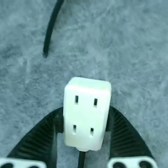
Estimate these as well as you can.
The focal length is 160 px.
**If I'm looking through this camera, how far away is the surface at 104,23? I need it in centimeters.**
11.0 centimeters

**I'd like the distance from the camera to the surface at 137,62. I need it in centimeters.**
11.8 centimeters

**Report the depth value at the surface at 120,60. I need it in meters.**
0.118 meters

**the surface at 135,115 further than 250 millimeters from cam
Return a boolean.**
false

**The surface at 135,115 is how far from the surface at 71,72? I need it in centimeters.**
6.6 centimeters

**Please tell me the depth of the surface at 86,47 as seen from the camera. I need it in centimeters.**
11.6 centimeters

